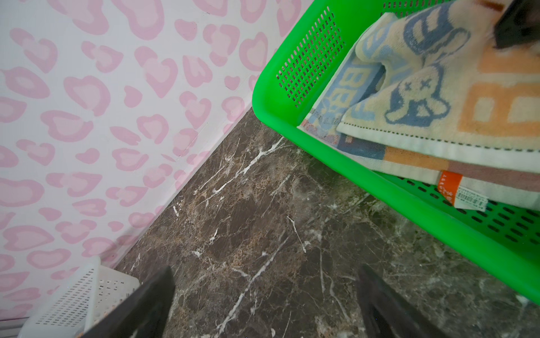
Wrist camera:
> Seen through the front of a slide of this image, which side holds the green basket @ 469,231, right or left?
right
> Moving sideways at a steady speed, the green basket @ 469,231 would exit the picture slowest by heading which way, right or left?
left
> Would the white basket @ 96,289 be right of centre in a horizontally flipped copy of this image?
yes
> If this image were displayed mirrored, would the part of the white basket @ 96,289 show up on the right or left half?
right
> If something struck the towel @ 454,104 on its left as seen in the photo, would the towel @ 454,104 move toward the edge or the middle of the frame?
the edge
